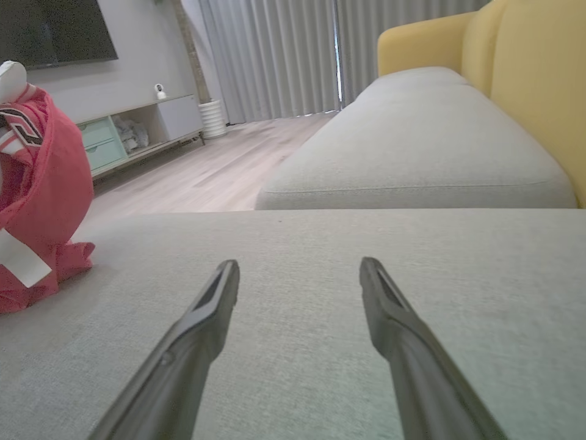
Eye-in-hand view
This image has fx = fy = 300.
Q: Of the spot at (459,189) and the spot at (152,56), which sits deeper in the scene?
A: The spot at (152,56)
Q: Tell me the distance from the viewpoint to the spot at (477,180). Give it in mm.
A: 470 mm
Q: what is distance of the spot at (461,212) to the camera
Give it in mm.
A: 313 mm
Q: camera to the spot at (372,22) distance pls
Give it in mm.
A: 3170 mm
